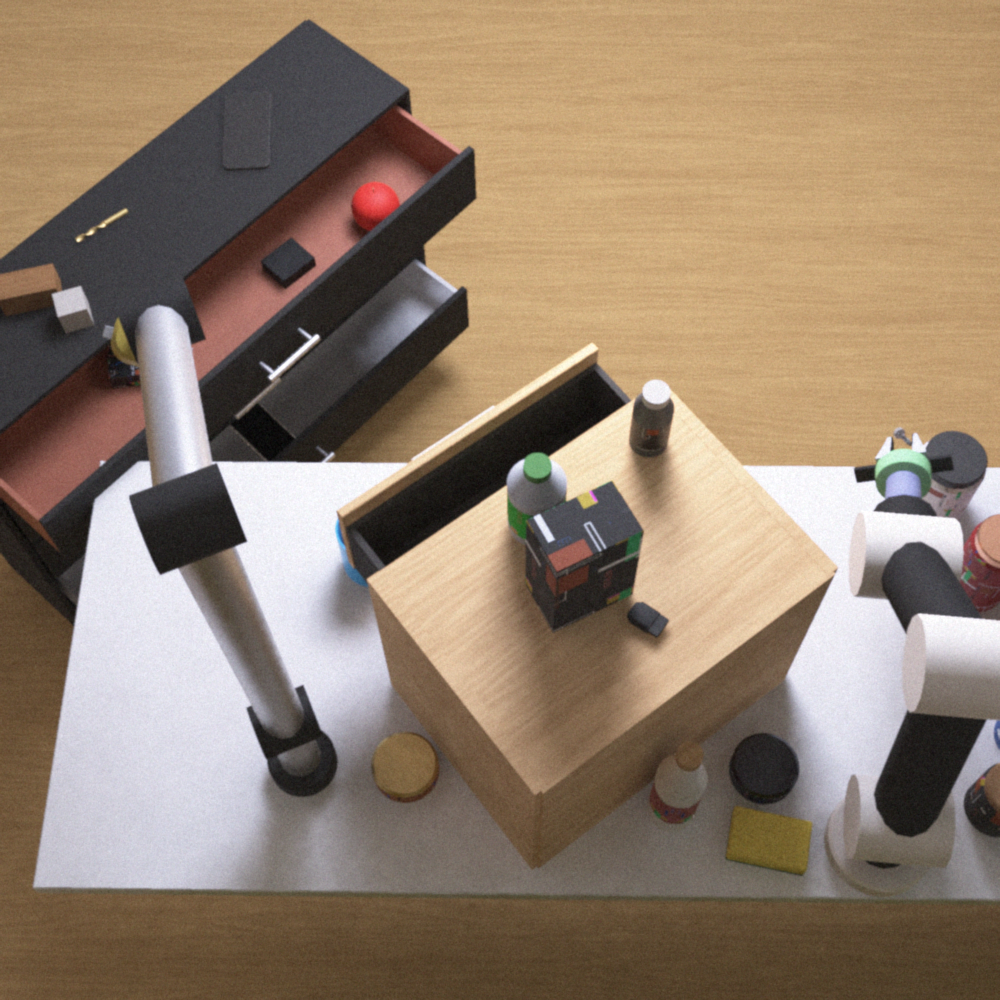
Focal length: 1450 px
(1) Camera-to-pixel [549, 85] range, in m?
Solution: 3.20
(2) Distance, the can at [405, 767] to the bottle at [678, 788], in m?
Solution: 0.36
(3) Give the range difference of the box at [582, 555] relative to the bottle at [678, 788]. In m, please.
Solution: -0.24
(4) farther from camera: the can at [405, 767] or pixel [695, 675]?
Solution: can at [405, 767]
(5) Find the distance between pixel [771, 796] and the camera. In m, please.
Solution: 1.80
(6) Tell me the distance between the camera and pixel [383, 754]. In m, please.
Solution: 1.82
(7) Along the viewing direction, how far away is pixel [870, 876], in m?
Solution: 1.75
